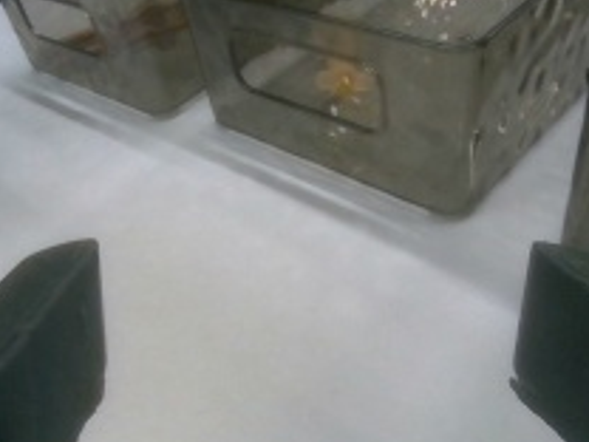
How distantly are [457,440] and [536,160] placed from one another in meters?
0.14

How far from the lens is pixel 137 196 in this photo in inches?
11.59

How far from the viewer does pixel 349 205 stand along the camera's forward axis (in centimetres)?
26.8

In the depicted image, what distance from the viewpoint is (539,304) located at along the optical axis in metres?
0.10

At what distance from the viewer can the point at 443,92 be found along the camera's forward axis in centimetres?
21.3

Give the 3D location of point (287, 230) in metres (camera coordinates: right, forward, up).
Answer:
(-0.003, 0.263, -0.004)

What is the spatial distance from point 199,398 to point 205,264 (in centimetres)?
6.3

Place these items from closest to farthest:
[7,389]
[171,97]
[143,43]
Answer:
1. [7,389]
2. [143,43]
3. [171,97]

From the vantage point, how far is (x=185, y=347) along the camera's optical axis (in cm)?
22.4

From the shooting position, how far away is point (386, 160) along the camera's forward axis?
0.25 meters

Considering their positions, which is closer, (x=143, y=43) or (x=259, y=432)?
(x=259, y=432)

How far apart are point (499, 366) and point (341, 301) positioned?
59 mm

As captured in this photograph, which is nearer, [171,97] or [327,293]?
[327,293]

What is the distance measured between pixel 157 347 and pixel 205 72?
144 millimetres

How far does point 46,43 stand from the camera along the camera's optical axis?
377mm

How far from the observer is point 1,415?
6.2 centimetres

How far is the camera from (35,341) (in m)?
0.07

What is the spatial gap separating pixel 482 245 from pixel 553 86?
7.8 centimetres

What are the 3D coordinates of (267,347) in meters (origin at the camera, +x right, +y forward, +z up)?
(-0.010, 0.220, -0.045)

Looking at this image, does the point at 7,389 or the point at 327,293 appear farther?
the point at 327,293

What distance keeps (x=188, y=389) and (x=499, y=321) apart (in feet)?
0.36

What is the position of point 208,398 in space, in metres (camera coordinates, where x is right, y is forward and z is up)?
(-0.030, 0.207, -0.061)

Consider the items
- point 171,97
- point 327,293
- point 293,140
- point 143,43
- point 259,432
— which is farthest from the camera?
point 171,97
